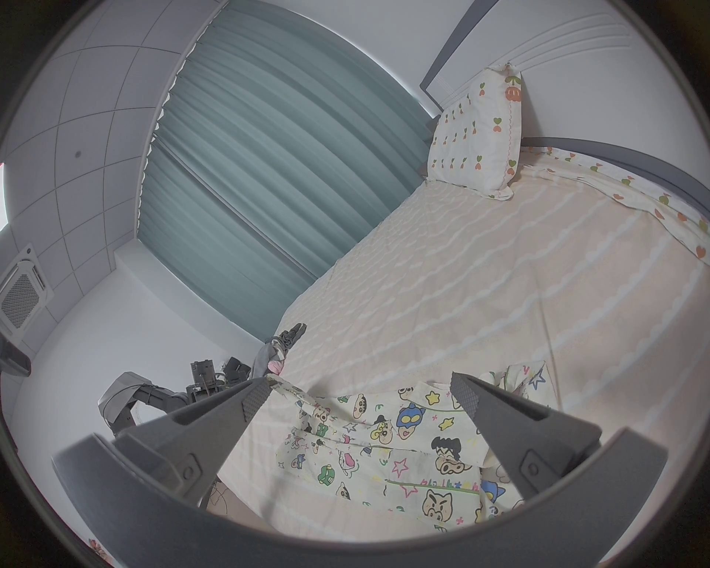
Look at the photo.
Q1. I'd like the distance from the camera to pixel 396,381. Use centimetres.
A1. 34 centimetres.

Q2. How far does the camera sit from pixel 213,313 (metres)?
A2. 2.38 metres.

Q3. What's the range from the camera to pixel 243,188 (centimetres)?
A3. 145 centimetres.

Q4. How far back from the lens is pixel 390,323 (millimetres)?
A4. 476 millimetres.

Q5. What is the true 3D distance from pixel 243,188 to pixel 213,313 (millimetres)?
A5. 1901 millimetres.

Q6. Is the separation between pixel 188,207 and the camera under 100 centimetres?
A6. No.

